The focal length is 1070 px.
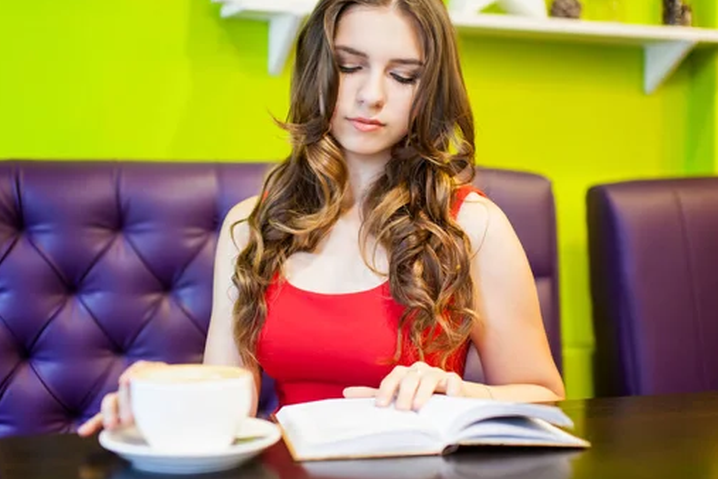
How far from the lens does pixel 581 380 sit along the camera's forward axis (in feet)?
8.88

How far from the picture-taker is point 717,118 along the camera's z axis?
288 cm

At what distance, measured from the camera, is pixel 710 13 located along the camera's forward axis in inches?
112

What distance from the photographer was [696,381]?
7.61 ft

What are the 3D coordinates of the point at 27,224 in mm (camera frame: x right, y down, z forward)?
(-623, -28, 2021)

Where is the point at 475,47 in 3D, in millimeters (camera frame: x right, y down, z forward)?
(289, -478, 2674)

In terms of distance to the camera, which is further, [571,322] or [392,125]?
[571,322]

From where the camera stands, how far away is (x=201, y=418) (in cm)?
97

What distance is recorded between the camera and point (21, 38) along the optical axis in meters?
2.21

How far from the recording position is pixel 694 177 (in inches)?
94.8

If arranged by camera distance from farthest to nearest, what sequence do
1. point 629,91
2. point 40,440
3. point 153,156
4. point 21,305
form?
point 629,91 > point 153,156 > point 21,305 > point 40,440

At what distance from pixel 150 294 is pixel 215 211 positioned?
0.67ft

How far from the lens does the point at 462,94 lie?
1738 millimetres

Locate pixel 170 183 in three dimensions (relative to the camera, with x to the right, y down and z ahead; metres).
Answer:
(-0.37, -0.11, 2.09)

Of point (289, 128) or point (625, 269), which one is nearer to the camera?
point (289, 128)

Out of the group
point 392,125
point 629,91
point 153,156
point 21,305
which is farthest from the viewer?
point 629,91

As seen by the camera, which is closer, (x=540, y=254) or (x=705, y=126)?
(x=540, y=254)

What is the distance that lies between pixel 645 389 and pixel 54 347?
122 cm

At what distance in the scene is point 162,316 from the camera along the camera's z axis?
2077 mm

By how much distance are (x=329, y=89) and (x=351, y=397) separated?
0.59 m

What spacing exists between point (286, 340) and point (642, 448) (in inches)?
28.9

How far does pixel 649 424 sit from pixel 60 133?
4.85ft

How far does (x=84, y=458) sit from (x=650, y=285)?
4.98 ft
